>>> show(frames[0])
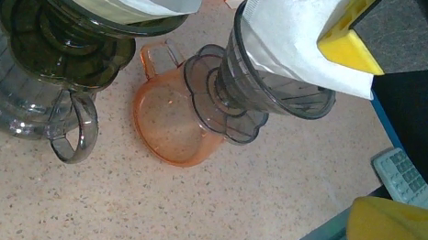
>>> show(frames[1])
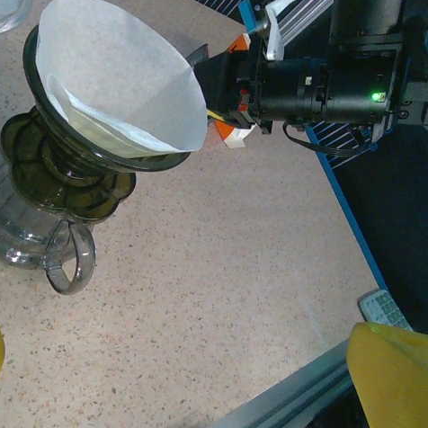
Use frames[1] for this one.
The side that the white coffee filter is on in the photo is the left.
